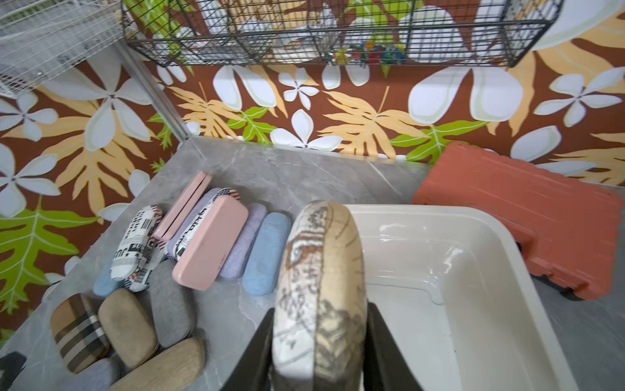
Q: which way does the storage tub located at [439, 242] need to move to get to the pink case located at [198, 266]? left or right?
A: Left.
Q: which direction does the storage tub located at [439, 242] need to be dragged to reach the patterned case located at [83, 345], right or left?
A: Left.
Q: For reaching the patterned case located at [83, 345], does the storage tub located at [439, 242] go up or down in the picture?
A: Down.
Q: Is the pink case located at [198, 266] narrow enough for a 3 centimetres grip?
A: Nope.
